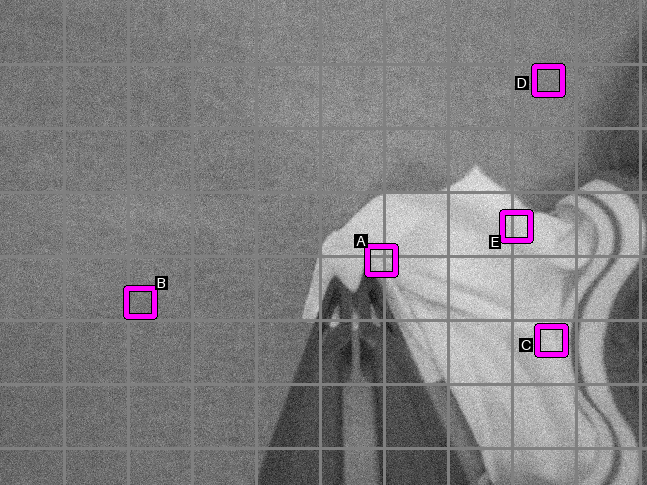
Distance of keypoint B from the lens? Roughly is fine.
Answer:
109 mm
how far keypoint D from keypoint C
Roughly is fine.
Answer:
94 mm
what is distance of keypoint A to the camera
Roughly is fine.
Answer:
100 mm
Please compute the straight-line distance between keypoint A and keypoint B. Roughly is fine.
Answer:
76 mm
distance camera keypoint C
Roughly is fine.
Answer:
103 mm
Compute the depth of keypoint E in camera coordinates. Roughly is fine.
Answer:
101 mm
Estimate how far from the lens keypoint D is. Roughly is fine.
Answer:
111 mm
